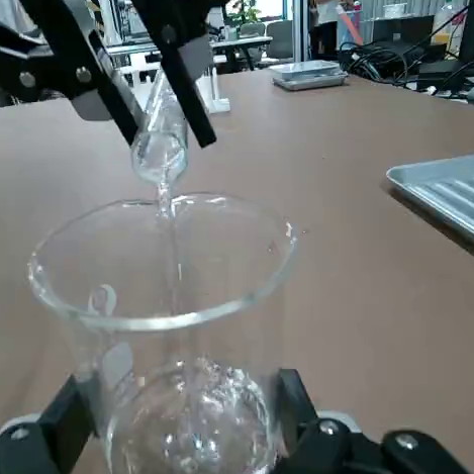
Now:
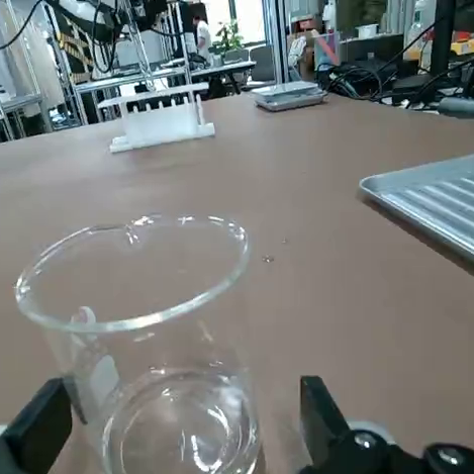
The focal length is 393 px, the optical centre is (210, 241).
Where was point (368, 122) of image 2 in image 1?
[392, 108]
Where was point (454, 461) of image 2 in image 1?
on the gripper
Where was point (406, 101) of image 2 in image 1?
[433, 88]
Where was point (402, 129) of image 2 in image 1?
[428, 118]
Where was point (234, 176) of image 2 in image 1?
[251, 156]
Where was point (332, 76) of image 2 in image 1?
[354, 56]
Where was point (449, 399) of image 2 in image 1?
out of view
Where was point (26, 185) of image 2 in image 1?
[33, 152]
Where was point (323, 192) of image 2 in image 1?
[346, 180]
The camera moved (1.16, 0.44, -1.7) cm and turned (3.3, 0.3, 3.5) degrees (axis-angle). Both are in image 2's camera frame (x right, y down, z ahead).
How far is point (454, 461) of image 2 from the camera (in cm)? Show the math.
Match in image 1: it moves with the camera, so can't triangulate
Depth: about 8.7 cm
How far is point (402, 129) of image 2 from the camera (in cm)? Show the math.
Match in image 1: (428, 118)
Lens distortion: small
Corrected for the turn = (428, 118) rotated by (-3.3, -0.3, -3.5) degrees = (415, 130)
Disparity in x = 415 - 402 = 13 px
Pixels from centre = 415 - 210 = 205 px
Depth = (focal length * move right - pixels from centre * move ahead) / disparity = (393 * 1.16 - 205 * (-1.7)) / 13 = (455.88 - (-348.5)) / 13 = 804.38 / 13 = 61.9 cm
